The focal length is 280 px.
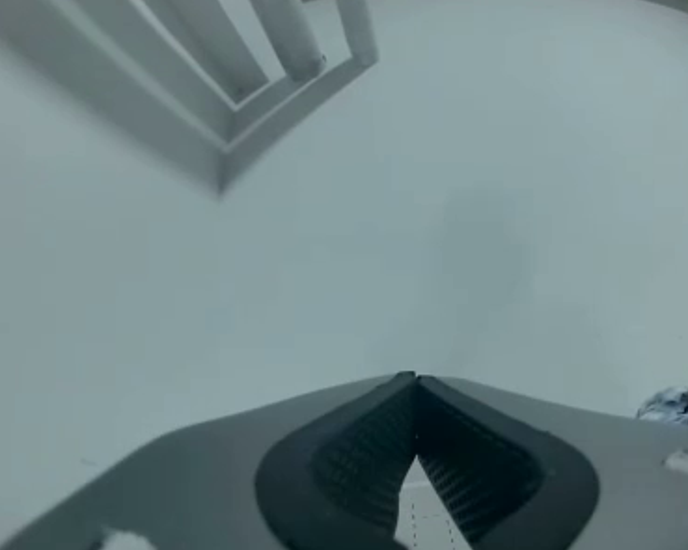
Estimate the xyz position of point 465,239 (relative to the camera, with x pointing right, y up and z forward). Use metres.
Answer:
(0.303, 0.087, 0.658)

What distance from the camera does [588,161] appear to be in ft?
1.876

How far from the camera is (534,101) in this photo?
64.1cm

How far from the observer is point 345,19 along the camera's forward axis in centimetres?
64.4

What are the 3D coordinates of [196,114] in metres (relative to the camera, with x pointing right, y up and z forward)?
(-0.480, 0.475, 0.779)

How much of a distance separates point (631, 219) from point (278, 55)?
1.216 metres

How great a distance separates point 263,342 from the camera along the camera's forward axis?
771mm

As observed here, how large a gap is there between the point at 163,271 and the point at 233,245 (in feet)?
0.732

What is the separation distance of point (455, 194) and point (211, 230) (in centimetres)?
73.8

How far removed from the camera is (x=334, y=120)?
825mm

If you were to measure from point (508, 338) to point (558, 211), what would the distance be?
0.369 meters

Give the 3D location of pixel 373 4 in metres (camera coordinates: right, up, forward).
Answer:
(0.062, 1.152, 0.892)

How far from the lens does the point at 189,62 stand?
2.326 feet

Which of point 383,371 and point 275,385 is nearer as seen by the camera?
point 383,371

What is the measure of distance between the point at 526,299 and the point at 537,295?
3.1cm

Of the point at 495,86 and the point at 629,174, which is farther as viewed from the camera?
the point at 495,86

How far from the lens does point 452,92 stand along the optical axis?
725 millimetres

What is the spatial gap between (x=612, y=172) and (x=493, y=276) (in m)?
0.509

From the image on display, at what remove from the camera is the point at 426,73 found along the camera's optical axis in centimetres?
76.2

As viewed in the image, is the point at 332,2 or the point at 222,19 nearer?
the point at 222,19

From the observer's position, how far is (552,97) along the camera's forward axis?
622 millimetres
